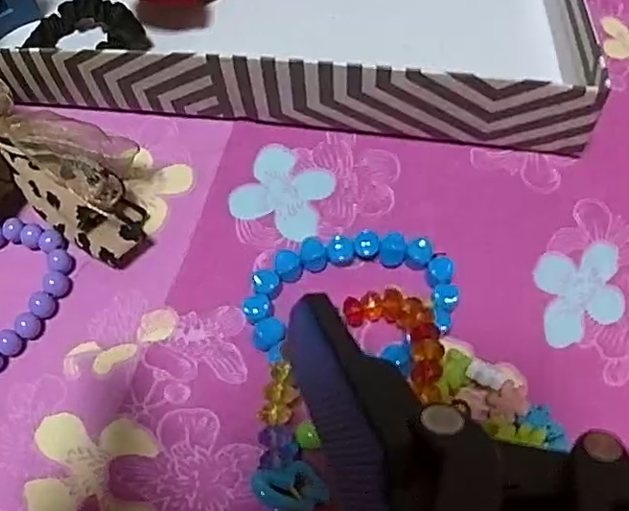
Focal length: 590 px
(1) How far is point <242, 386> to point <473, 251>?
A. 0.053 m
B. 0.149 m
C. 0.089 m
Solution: C
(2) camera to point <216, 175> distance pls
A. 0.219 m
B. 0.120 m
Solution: A
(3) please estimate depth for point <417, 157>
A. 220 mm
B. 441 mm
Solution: A
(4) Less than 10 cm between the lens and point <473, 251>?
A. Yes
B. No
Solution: B
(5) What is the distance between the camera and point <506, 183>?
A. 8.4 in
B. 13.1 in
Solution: A
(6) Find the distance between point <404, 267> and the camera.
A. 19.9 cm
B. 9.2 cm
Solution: A
